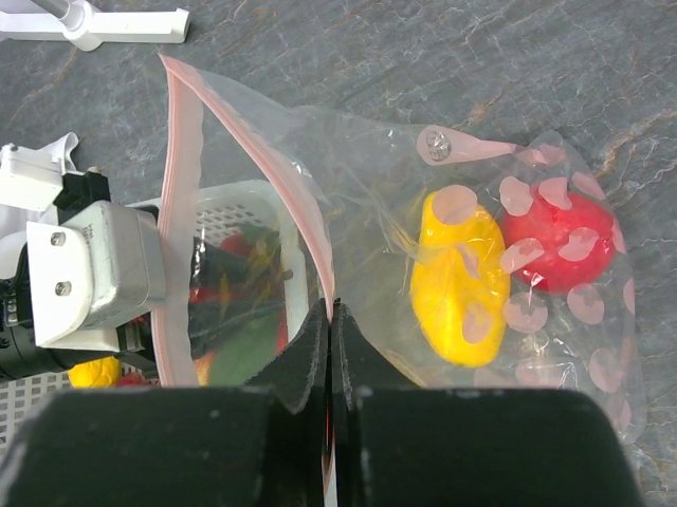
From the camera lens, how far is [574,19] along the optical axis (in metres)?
0.352

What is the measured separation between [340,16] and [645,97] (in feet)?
0.967

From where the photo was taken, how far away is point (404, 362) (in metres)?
0.354

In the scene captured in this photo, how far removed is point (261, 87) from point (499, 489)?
482mm

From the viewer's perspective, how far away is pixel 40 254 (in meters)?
0.163

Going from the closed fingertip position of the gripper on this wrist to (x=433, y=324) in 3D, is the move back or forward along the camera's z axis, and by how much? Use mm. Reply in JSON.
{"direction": "forward", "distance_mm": 117}

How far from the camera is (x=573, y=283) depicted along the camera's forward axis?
0.951ft

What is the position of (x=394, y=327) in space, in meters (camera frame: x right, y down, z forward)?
(0.050, 0.064, 0.361)

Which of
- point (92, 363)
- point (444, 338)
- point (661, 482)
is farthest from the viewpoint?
point (92, 363)

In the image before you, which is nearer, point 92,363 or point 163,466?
point 163,466

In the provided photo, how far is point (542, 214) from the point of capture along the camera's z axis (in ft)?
0.941

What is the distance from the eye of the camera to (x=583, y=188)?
1.028 ft

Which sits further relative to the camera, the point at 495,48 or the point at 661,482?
the point at 495,48

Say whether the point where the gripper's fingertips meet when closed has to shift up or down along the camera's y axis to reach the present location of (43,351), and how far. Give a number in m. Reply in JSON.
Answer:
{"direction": "down", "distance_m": 0.029}

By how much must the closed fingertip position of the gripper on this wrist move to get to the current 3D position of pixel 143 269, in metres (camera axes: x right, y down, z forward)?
(-0.075, -0.015, 0.016)

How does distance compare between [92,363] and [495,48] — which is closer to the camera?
[495,48]

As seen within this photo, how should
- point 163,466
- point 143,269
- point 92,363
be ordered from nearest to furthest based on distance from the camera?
point 163,466, point 143,269, point 92,363

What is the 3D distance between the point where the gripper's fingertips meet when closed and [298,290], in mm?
150

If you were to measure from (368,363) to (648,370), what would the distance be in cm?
31.3

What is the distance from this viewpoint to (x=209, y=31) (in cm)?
49.4

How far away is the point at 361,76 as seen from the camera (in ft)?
1.362

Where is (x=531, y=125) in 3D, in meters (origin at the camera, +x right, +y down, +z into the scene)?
(0.168, -0.111, 0.352)

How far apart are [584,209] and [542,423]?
0.300 m

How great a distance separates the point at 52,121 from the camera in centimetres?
57.2

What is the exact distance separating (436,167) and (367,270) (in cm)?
11.2

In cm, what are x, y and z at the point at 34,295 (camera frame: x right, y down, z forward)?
(-12.1, 1.6, 16.3)

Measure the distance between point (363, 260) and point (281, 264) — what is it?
0.093m
